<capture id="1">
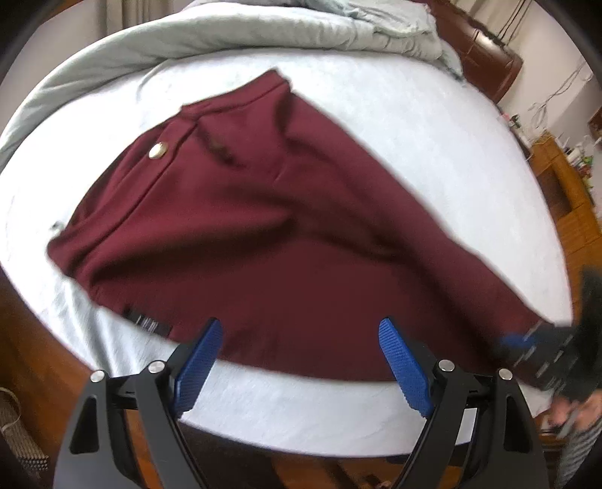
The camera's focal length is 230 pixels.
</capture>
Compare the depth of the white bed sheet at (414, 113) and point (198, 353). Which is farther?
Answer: Farther: the white bed sheet at (414, 113)
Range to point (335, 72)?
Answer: Roughly 468 mm.
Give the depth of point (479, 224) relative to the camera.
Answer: About 375 mm.
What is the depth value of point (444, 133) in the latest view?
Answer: Close to 493 mm.
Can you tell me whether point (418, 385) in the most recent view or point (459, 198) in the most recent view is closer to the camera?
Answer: The closer one is point (418, 385) in the most recent view.
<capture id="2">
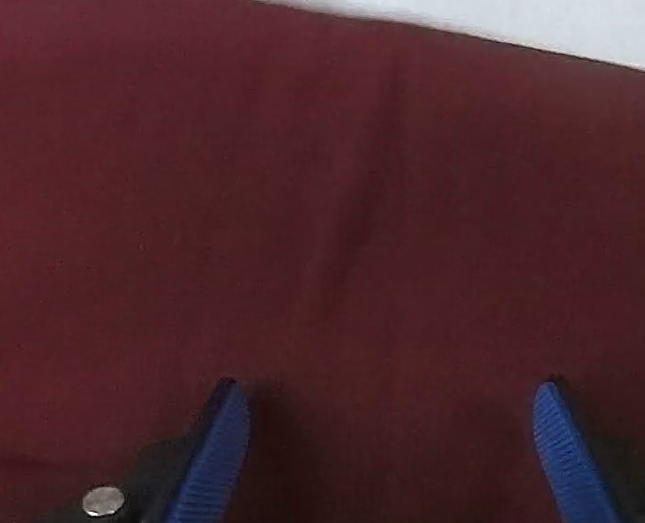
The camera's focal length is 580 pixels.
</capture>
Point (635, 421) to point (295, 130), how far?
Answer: It's about 142 mm.
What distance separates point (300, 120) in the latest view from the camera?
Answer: That's 178 mm.
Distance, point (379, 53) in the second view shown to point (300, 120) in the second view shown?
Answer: Estimated: 42 mm.
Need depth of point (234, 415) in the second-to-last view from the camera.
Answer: 178 mm from the camera.
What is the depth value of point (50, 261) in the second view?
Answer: Looks like 151 mm.
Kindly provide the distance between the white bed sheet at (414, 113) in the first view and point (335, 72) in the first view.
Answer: Roughly 238 mm in a straight line.
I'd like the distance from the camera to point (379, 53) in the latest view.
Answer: Approximately 194 mm.
